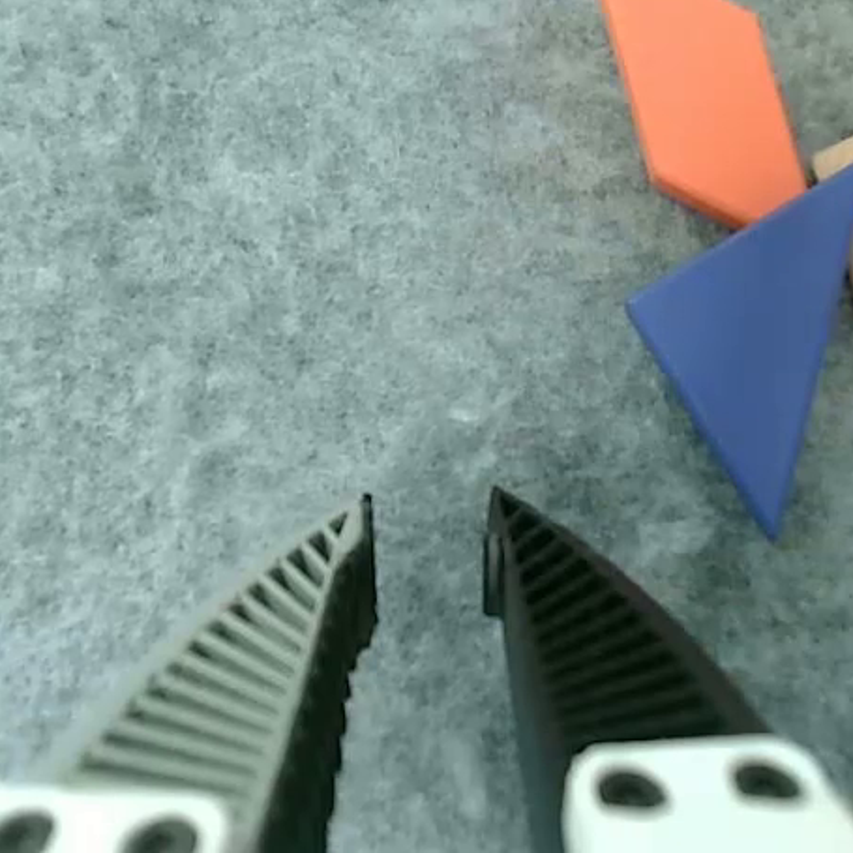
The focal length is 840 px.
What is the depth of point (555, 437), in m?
0.15
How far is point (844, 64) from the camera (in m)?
0.17
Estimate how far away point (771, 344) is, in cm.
14.3
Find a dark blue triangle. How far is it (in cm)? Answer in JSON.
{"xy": [733, 327], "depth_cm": 14.4}
